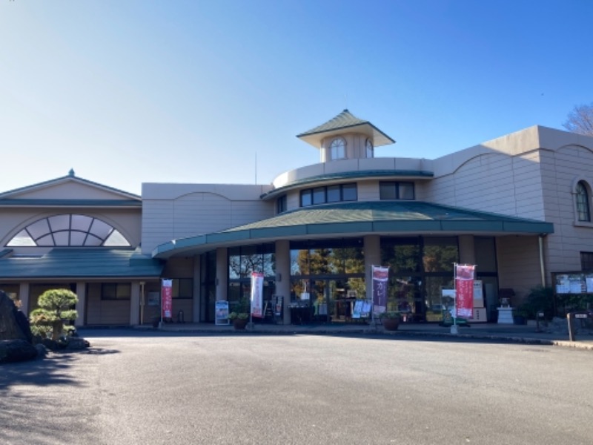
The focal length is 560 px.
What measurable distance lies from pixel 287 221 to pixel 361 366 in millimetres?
12997

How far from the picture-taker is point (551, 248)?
20719mm

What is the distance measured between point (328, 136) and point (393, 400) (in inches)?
909

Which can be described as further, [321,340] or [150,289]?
[150,289]

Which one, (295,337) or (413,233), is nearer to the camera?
(295,337)

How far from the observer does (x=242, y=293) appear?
26.4 m

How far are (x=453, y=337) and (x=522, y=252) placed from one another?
22.4ft

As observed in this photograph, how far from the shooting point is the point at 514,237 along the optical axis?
22750 millimetres

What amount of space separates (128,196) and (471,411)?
88.9 feet

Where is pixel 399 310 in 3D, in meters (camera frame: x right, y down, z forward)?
(4.23, 3.59, 22.75)

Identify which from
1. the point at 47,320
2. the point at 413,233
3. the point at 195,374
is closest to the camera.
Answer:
the point at 195,374

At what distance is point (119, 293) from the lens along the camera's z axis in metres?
30.0

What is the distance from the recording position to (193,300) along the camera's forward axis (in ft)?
98.0

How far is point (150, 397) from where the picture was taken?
25.1 feet

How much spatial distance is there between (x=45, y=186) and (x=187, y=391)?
2626 centimetres

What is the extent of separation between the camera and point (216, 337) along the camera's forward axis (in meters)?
18.1

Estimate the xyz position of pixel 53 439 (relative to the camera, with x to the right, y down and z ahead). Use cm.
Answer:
(-240, 214, 550)

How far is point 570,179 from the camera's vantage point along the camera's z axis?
2169cm

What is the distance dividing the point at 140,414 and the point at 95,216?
26.6m

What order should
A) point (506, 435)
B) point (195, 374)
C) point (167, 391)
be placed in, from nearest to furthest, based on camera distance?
point (506, 435) → point (167, 391) → point (195, 374)

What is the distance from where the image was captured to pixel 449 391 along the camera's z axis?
7926 millimetres

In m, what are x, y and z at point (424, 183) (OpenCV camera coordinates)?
(5.91, -1.80, 25.70)

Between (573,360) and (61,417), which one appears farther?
(573,360)
